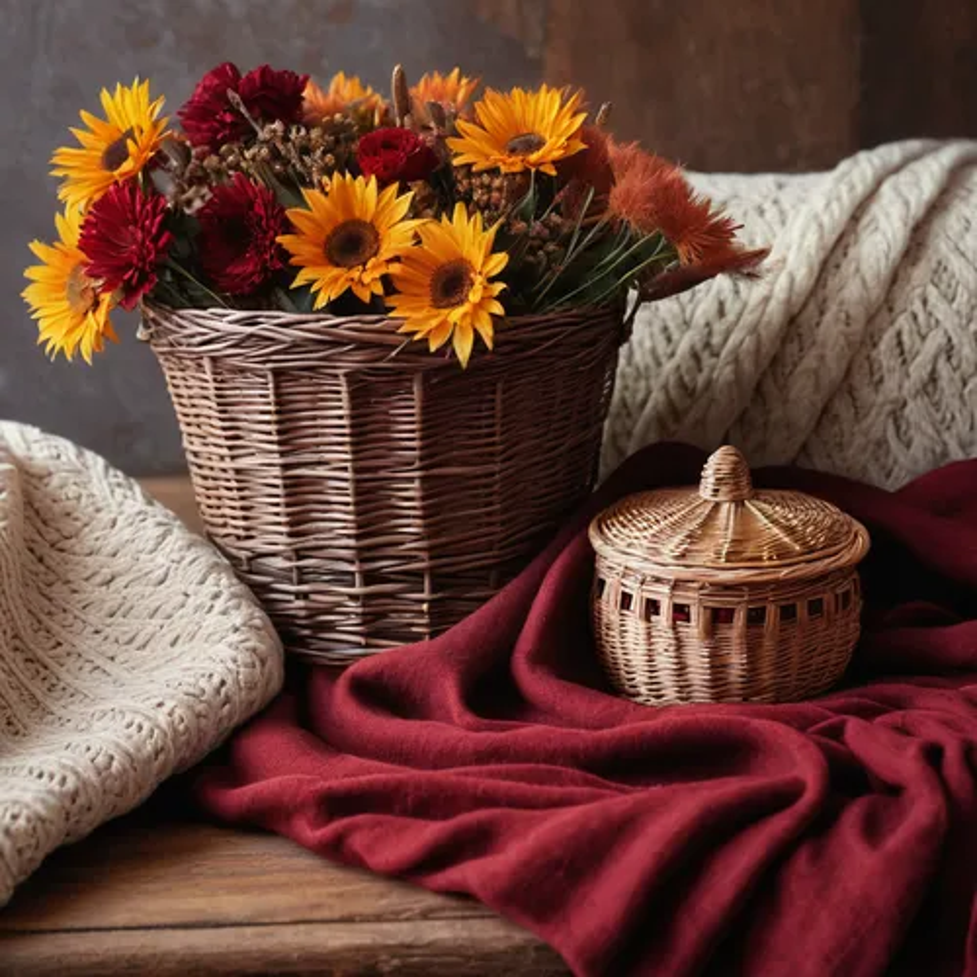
how long is the basket lid actually, not in the image
Give it in centimetres.

15.9

I'm about to grab the small lidded wicker basket at (725, 591). How wide is it? Give it in centimetres.

15.1

Edge to edge, how wide is the wicker basket at (382, 462)? Give it in centimetres.

24.8

How big is the basket rim at (358, 339) along its longest side? Give it in centimetres.

28.3

Distance between the basket lid at (727, 526) and the wicker basket at (382, 462) please
Give it in centimetres.

21.1

Roughly how far is the basket rim at (358, 339) from the small lidded wicker basket at (725, 591) in the actual scene? Give it in centimetres.

25.5

